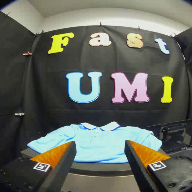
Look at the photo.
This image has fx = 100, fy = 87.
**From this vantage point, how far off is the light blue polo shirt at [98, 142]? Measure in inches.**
11.0

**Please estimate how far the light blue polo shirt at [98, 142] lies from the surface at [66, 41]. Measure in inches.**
44.6

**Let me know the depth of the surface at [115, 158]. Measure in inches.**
7.7

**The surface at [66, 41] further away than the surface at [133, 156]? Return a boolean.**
True

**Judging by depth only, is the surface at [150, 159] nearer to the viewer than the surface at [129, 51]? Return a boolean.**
True

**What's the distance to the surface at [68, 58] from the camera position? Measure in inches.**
36.9

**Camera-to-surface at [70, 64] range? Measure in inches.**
36.8

